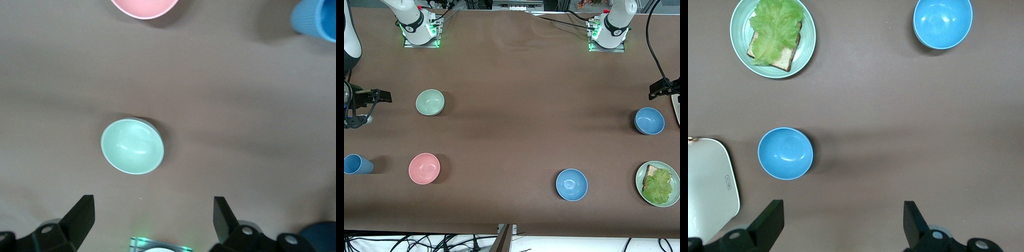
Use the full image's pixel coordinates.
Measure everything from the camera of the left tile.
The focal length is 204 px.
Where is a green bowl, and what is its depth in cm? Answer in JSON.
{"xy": [132, 146], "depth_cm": 48.9}
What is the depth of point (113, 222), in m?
0.617
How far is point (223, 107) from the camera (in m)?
0.437
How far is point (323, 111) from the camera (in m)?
0.420
